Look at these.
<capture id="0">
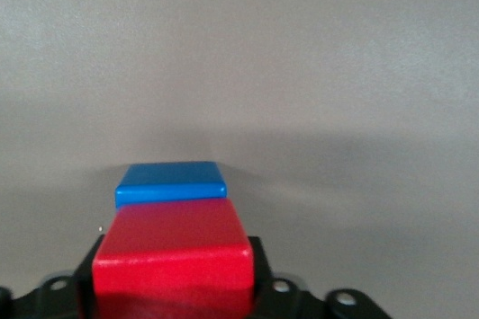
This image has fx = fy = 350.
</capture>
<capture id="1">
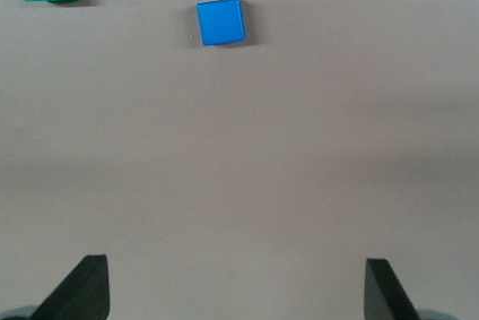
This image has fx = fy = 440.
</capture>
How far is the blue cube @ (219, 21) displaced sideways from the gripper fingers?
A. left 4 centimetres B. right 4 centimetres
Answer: A
